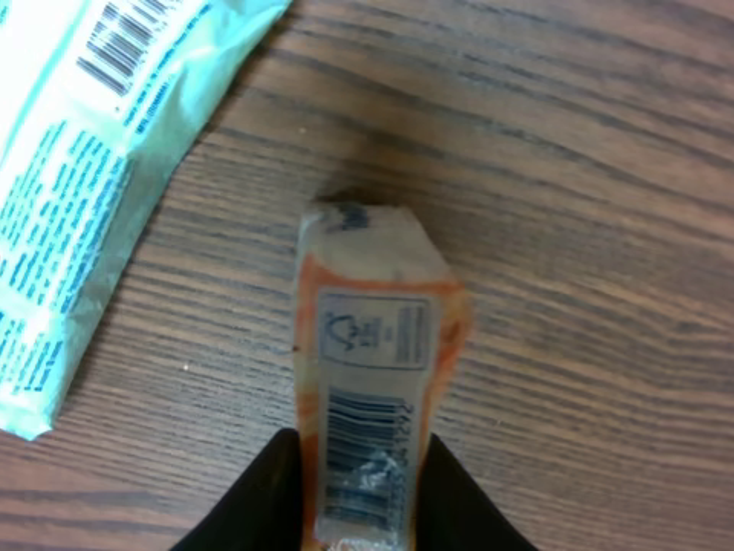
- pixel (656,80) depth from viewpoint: 11.1 centimeters.
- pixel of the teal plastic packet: (16,199)
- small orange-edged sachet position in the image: (375,383)
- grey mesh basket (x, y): No grey mesh basket visible.
